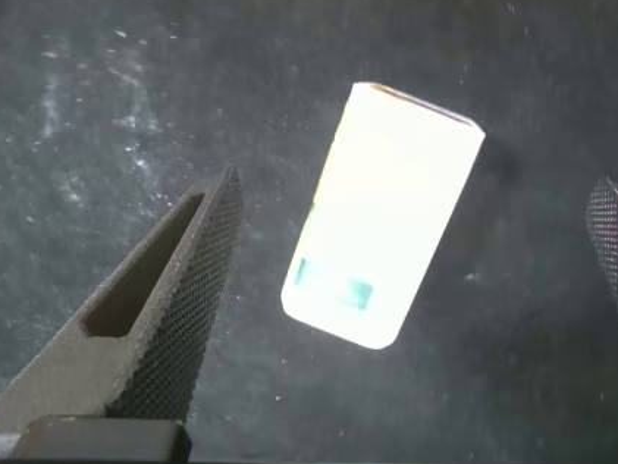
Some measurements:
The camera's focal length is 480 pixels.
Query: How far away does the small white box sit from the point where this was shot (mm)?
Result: 141 millimetres
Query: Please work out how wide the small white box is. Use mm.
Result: 41 millimetres
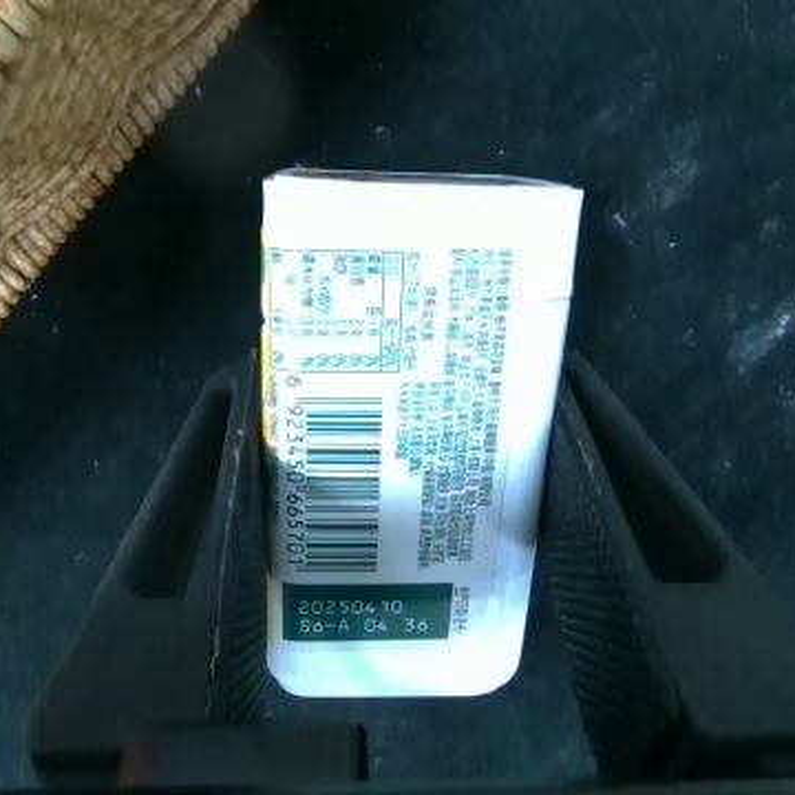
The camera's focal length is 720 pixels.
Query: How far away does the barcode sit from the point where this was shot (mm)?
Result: 99 millimetres
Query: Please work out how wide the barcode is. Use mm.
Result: 11 millimetres
